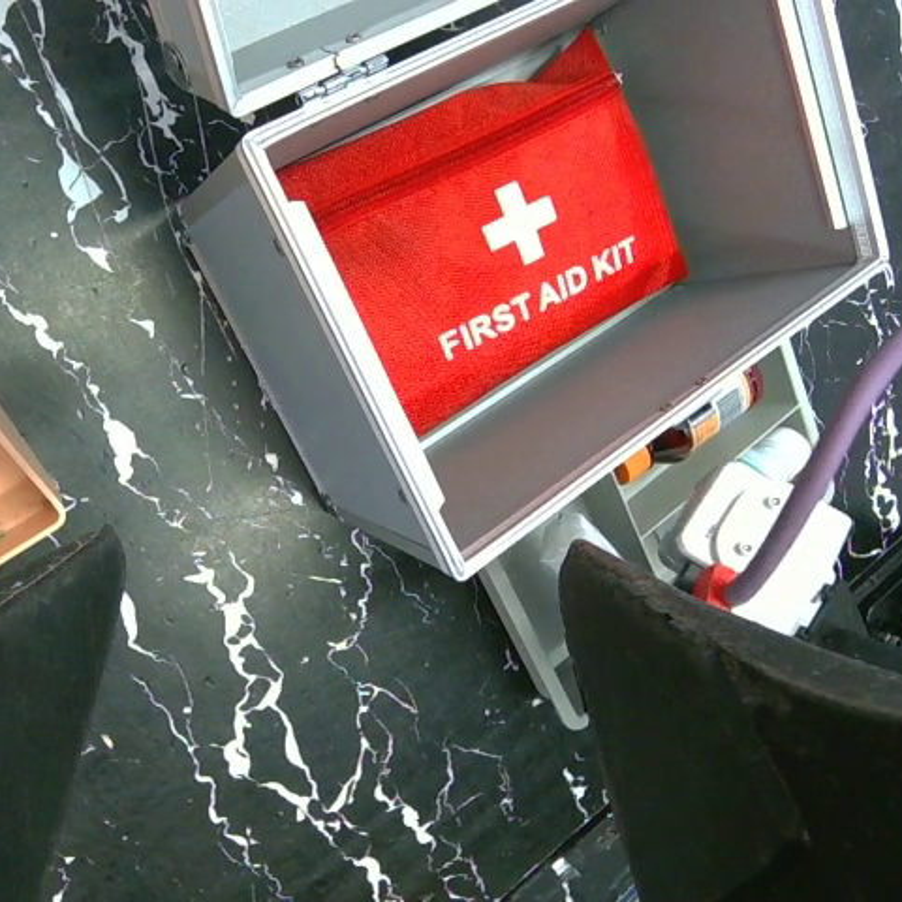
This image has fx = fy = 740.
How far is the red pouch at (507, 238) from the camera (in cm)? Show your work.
Real size: about 12.7 cm
Edges: (436, 106), (565, 343)
Apparent size = sqrt((565 - 436)^2 + (343 - 106)^2) = 270 px
Depth = focal length * real size / apparent size = 740 * 12.7 / 270 = 34.8 cm
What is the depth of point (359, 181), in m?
0.323
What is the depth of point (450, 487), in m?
0.315
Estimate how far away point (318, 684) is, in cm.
37.1
